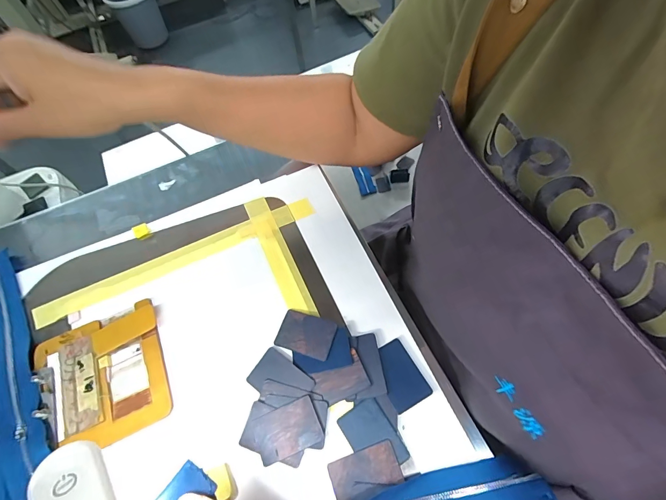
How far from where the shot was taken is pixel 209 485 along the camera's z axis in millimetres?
216

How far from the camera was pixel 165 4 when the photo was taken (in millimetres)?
2068

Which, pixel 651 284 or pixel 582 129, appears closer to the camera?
pixel 651 284

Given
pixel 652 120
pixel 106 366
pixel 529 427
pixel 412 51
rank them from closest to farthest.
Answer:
pixel 652 120 < pixel 529 427 < pixel 412 51 < pixel 106 366

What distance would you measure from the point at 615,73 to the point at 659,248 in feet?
0.26

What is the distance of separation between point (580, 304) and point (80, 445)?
0.26 metres

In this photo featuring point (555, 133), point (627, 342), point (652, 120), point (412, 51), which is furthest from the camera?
point (412, 51)

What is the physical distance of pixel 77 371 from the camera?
0.31 meters

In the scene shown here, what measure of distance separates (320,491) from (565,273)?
8.82 inches

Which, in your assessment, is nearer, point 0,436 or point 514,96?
point 514,96

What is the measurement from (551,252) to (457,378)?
149 millimetres

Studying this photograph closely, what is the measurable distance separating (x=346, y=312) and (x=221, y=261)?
0.14 m

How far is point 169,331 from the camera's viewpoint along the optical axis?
0.33 metres

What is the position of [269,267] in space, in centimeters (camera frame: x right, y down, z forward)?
(-6.4, 1.8, 35.4)

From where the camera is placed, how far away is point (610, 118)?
0.526 ft

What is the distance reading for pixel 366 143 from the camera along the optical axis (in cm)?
36.8

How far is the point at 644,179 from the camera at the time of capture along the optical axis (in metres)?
0.15

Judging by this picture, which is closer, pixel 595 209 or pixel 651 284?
pixel 651 284

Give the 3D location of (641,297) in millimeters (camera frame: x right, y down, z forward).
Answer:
(138, 21, 157)

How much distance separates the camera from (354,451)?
0.882ft

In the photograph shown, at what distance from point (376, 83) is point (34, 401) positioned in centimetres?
39.9

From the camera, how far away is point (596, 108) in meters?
0.17

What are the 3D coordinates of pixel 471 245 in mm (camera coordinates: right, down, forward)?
(90, -3, 229)
